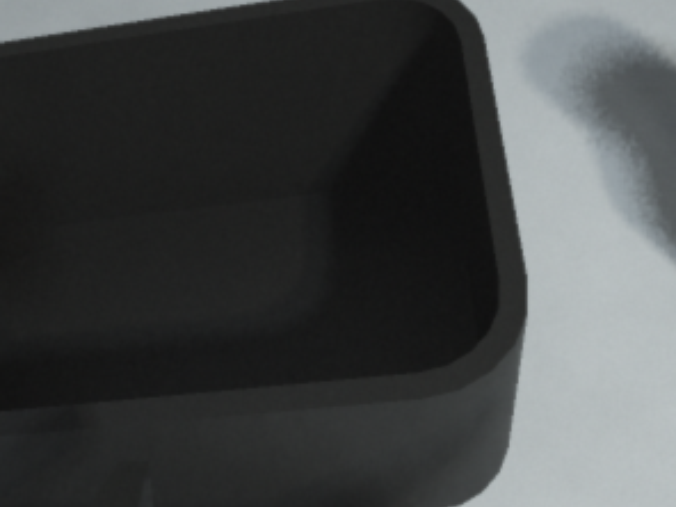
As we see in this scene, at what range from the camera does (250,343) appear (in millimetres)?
236

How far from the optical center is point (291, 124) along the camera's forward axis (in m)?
0.233

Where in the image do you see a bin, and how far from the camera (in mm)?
[172, 270], 252 mm

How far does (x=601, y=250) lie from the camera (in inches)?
9.48

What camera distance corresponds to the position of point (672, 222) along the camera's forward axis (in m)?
0.243

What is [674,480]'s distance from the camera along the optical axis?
205 millimetres

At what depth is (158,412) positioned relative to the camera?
15.2cm
